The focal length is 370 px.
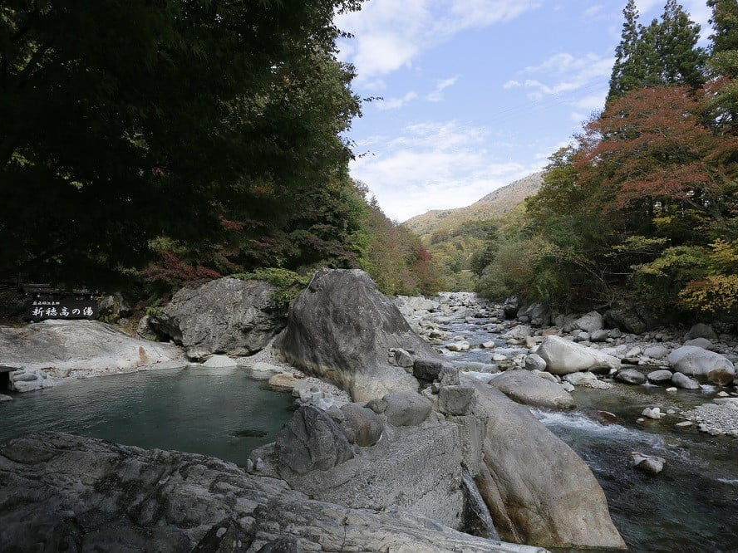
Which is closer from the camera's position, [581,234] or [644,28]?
[581,234]

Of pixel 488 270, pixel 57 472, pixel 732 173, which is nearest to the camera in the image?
pixel 57 472

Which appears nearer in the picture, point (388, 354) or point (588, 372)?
point (388, 354)

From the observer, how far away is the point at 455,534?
263 cm

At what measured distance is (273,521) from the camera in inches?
91.5

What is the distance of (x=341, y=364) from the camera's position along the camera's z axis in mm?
8388

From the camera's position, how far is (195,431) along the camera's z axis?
631cm

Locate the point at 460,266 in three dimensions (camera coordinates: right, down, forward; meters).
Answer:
(14.25, -1.47, 57.09)

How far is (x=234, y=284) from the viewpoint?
504 inches

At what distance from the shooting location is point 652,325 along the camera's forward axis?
13.4m

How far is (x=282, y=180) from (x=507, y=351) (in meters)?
12.3

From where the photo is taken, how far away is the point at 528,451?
4.61 metres

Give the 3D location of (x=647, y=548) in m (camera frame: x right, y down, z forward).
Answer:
(2.98, 2.91, 3.89)

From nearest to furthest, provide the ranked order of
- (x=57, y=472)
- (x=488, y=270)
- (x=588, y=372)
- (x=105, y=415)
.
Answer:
(x=57, y=472), (x=105, y=415), (x=588, y=372), (x=488, y=270)

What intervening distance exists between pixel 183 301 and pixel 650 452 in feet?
41.6

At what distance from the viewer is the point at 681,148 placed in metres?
12.6

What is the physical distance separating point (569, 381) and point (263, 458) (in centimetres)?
882

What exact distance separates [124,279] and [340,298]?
6387mm

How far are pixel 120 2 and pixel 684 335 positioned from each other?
15.7 meters

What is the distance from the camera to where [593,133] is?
49.8 ft

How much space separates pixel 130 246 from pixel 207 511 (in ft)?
5.97

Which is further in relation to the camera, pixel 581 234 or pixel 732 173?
pixel 581 234

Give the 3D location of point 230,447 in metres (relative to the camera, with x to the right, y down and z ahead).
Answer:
(-2.12, 2.63, 5.71)
